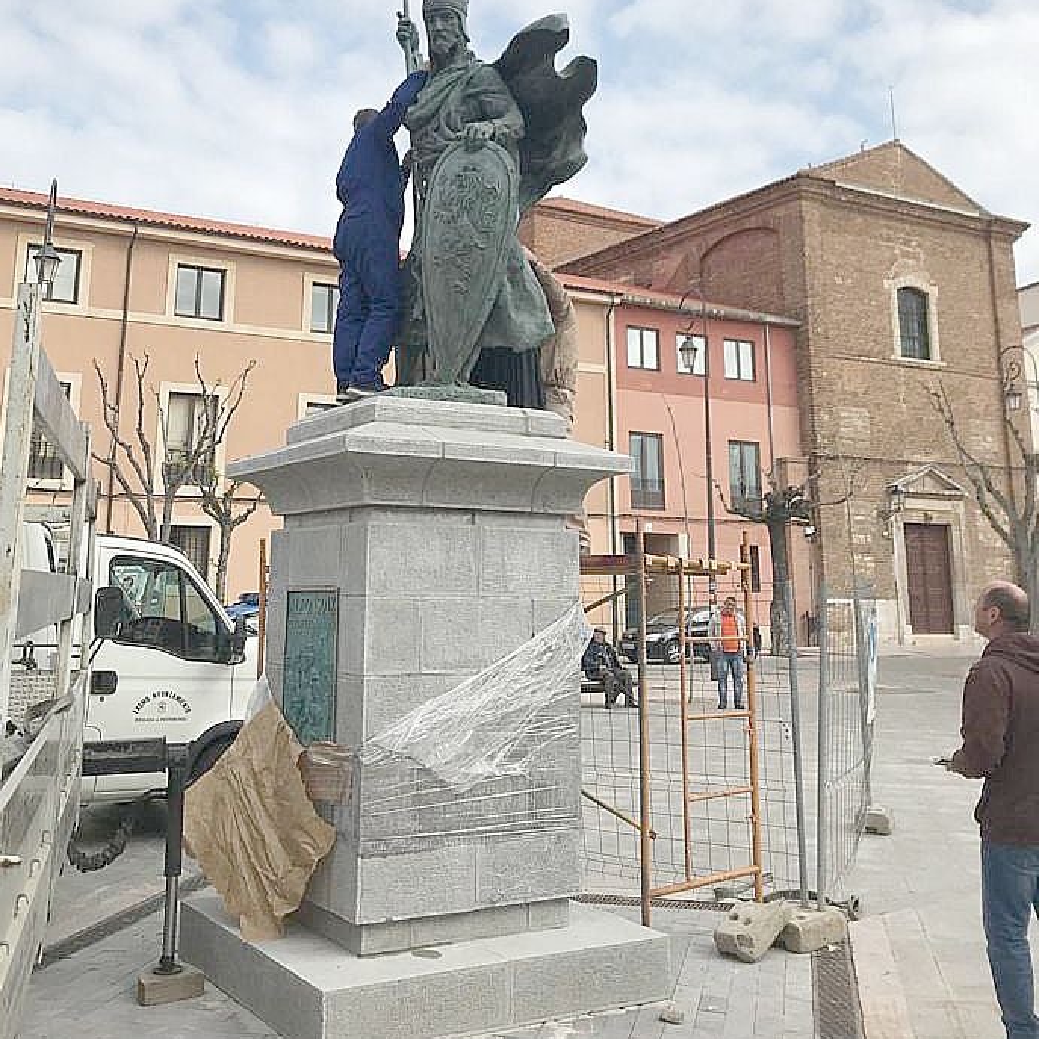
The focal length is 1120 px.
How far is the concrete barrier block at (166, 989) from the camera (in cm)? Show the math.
Opposite edges: (135, 989), (204, 981)
Actual size ≈ 27.3 cm
Apparent size = √((204 − 135)² + (989 − 981)²) = 69 px
Distance from the camera = focal length × actual size ÷ apparent size = 1120 × 27.3 ÷ 69 = 443.1 cm
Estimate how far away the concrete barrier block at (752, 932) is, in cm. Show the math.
Opposite edges: (714, 930), (783, 930)
Actual size ≈ 31.6 cm
Apparent size = 783 − 714 = 69 px
Distance from the camera = focal length × actual size ÷ apparent size = 1120 × 31.6 ÷ 69 = 512.9 cm
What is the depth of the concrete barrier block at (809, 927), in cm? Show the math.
Opposite edges: (780, 934), (847, 934)
Actual size ≈ 32.1 cm
Apparent size = 847 − 780 = 67 px
Distance from the camera = focal length × actual size ÷ apparent size = 1120 × 32.1 ÷ 67 = 536.6 cm
